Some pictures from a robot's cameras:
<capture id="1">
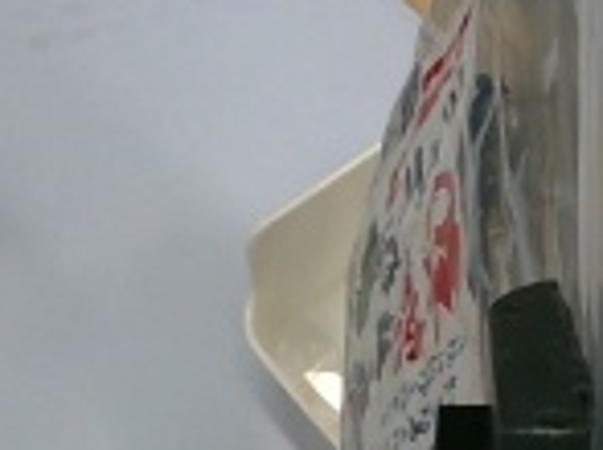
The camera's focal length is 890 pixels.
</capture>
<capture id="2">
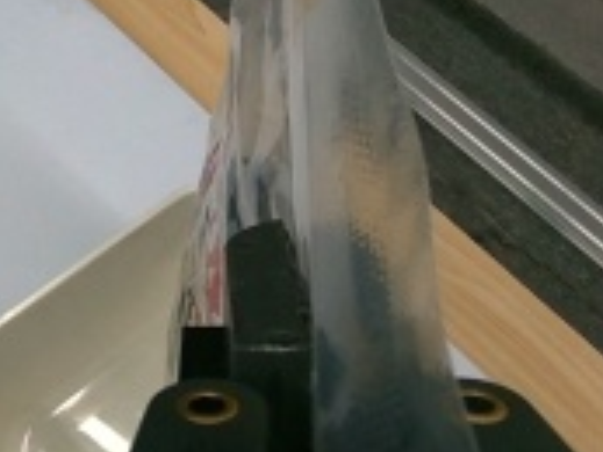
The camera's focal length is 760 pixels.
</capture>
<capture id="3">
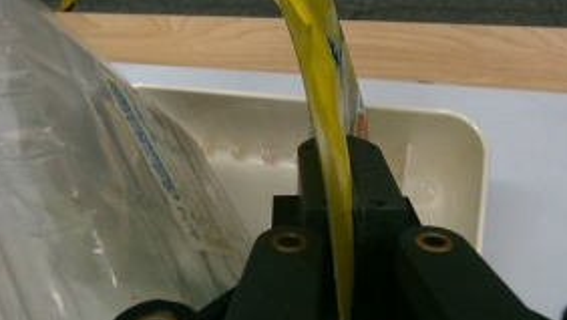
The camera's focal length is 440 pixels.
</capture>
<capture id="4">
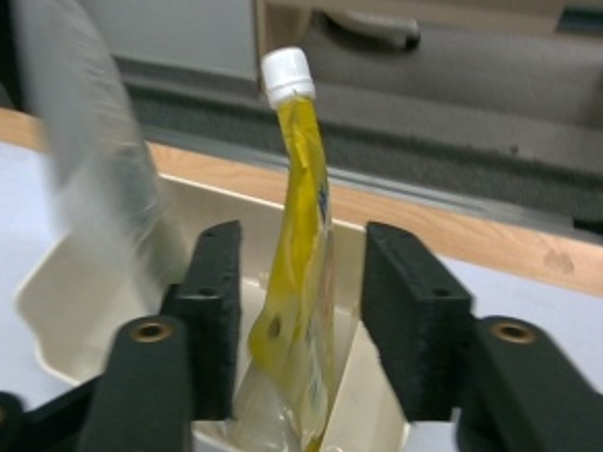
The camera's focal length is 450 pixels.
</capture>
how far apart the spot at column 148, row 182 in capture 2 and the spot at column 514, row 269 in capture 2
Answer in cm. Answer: Roughly 88cm
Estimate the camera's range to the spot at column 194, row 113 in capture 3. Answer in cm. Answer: Roughly 30cm
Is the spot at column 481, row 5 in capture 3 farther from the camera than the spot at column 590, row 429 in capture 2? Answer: Yes
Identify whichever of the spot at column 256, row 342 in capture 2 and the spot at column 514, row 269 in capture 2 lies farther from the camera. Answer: The spot at column 514, row 269 in capture 2
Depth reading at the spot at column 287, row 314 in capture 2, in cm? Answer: Roughly 9cm
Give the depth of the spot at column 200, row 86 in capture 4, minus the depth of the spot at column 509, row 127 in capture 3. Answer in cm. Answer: 127cm
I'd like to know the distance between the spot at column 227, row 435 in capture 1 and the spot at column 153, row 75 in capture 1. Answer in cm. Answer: Roughly 21cm
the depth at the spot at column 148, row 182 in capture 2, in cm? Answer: Roughly 41cm
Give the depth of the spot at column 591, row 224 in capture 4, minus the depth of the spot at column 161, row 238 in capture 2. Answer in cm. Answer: 89cm
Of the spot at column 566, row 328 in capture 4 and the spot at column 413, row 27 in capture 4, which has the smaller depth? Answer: The spot at column 566, row 328 in capture 4
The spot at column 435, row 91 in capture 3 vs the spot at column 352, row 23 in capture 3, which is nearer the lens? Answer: The spot at column 435, row 91 in capture 3
